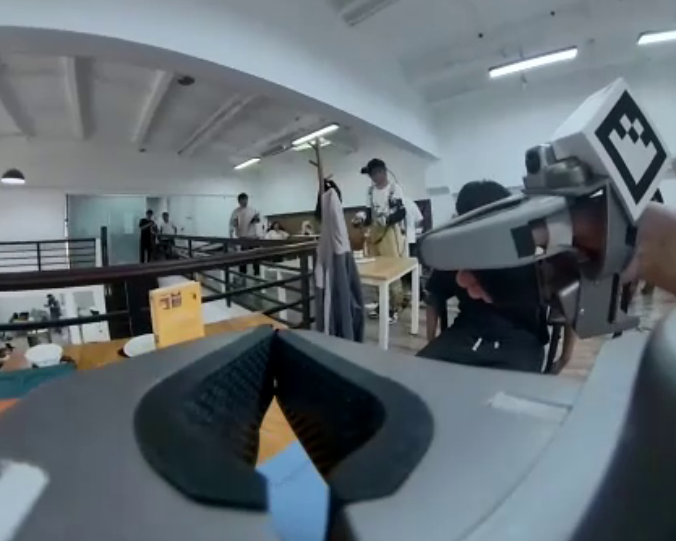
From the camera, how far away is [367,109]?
2286 millimetres

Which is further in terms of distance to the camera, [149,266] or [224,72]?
[224,72]

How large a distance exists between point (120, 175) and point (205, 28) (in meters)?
4.903

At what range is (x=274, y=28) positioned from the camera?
1257 mm

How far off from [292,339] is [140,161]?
6277mm

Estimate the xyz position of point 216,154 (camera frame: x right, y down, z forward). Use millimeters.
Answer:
(-2861, -2748, 4873)

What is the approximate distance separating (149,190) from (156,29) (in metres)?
4.908

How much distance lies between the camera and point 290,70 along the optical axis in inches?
56.47

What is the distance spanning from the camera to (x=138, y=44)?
594 mm

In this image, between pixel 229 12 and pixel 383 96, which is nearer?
pixel 229 12

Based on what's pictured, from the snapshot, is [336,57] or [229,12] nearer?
[229,12]

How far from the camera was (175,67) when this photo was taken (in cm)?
87.0

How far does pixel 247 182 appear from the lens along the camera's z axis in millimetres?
5183

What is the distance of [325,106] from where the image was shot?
182.2 cm

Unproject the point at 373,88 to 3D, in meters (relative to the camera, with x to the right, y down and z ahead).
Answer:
(0.537, -2.069, 2.398)

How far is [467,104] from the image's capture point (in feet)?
12.287

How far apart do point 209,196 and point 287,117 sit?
258.8 cm

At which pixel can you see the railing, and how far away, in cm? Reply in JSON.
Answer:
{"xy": [80, 277], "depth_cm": 67.9}
